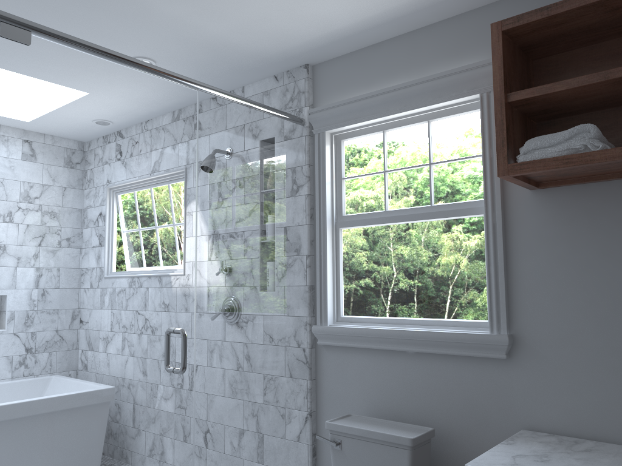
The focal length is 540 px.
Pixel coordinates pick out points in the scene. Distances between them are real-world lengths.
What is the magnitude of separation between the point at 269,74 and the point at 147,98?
3.83 meters

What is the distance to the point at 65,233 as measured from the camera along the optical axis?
606cm

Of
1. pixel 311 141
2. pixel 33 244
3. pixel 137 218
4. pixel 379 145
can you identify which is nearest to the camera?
pixel 311 141

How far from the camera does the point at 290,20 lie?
8.10 ft

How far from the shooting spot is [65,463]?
4.38m

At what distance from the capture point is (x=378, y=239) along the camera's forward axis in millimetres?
15246

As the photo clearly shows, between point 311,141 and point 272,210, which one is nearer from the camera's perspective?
point 311,141

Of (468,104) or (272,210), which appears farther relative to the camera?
(272,210)

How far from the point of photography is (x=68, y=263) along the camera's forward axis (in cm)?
592

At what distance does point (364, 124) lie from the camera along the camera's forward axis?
8.95 ft

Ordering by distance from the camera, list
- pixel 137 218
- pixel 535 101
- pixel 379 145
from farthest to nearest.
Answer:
pixel 379 145 → pixel 137 218 → pixel 535 101

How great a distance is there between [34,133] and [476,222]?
441 inches

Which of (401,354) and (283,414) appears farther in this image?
(283,414)

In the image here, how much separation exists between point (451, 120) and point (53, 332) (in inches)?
506

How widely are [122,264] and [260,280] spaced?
8.77 meters

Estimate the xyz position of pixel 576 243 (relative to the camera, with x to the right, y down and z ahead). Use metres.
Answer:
(1.01, 0.04, 2.05)

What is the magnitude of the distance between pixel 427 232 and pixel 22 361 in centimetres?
1147

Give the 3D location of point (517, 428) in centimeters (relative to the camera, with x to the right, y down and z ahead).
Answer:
(82, 78, 214)

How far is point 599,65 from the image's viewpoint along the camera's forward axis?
2026mm

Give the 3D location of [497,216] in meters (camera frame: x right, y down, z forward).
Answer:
(0.77, -0.07, 2.22)

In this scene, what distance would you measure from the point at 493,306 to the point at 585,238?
1.45 ft

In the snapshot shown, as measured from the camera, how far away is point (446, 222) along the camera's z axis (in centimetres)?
1476

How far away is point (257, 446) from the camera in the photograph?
4850 millimetres
